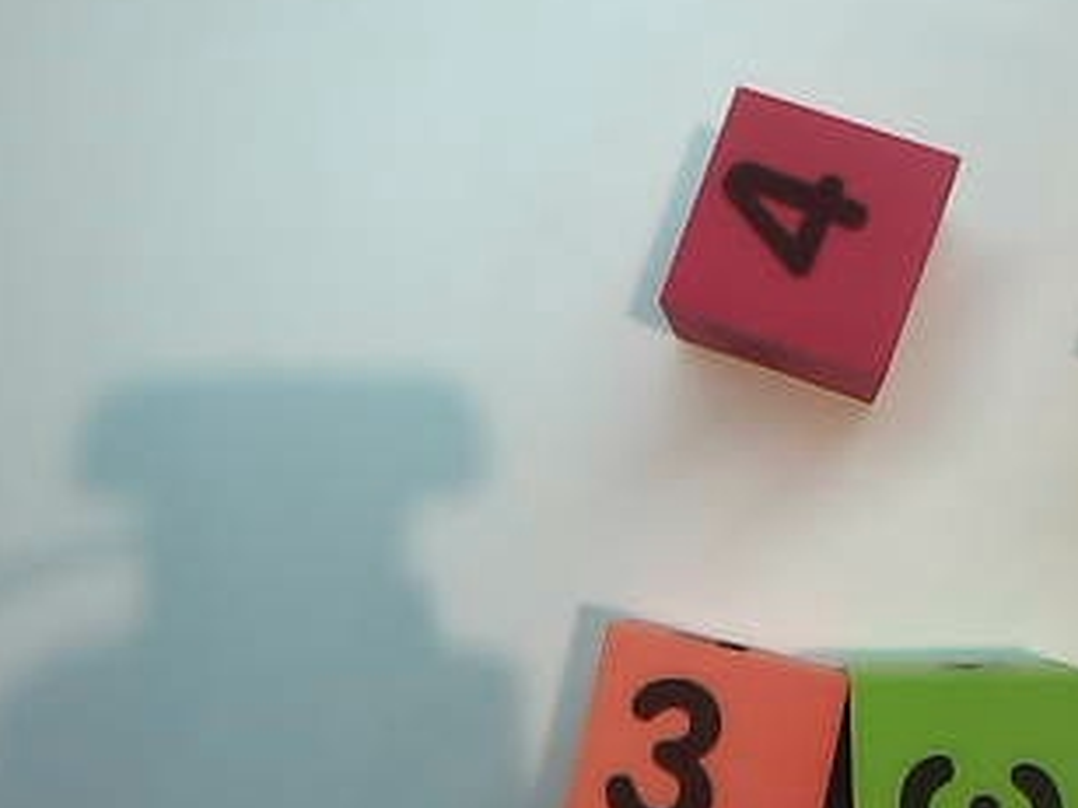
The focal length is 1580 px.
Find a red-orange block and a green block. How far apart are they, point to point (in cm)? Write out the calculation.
Red-orange block: pixel (705, 757), depth ≈ 31.8 cm
Green block: pixel (978, 757), depth ≈ 31.5 cm
Gap in the image plane ≈ 5.4 cm
Depth gap = 31.8 − 31.5 = 0.3 cm
Distance = √(gap in the image plane² + depth gap²) = √(5.4² + 0.3²) = 5.4 cm
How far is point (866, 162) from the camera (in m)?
0.336
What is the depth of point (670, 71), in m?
0.395
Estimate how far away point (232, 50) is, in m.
0.404
